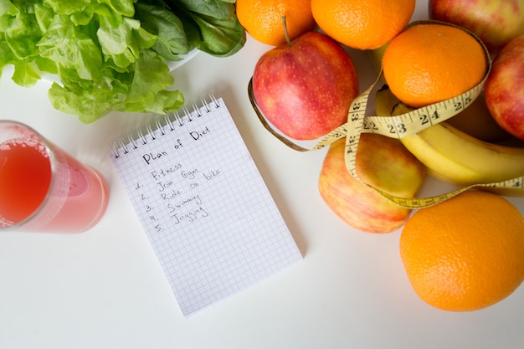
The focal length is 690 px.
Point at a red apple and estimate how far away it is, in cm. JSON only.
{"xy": [305, 86], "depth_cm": 52.2}
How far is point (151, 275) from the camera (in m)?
0.586
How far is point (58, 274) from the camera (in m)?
0.589
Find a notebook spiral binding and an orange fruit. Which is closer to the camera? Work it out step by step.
Notebook spiral binding: pixel (161, 126), depth ≈ 58.7 cm
Orange fruit: pixel (433, 64), depth ≈ 48.2 cm
Compare the depths: 48.2 < 58.7
Closer: orange fruit
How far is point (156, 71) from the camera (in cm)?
55.1
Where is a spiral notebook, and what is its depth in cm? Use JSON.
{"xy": [202, 205], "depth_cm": 58.4}
